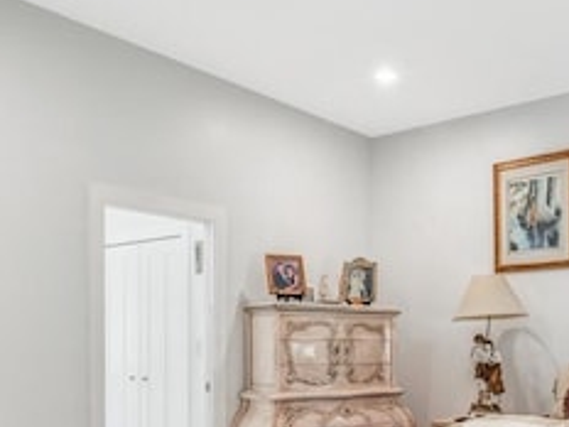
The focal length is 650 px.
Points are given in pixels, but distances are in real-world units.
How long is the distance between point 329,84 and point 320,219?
1083mm

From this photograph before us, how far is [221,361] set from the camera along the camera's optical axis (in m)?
4.44

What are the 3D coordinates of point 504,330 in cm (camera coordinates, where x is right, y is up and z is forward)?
(164, -86, 459)

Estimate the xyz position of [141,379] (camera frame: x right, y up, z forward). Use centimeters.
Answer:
(-108, -132, 527)

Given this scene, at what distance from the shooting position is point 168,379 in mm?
4976

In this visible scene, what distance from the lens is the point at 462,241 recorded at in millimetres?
4950

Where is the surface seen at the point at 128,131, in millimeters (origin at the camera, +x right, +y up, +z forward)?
(-861, 441, 4230)

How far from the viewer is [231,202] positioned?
15.3ft

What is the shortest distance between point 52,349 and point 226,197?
150 cm

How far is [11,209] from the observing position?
3730mm

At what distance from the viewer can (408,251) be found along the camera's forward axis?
5.30 meters

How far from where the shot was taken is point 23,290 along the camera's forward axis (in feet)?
12.1

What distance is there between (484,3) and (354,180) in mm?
2337

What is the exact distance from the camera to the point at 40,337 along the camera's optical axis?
371 centimetres

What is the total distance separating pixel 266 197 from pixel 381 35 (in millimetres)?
1509

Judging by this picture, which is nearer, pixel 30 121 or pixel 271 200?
pixel 30 121

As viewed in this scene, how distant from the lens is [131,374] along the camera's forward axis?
212 inches

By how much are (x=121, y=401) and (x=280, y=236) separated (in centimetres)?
196

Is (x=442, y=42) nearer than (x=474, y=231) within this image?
Yes

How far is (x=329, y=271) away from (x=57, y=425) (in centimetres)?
233
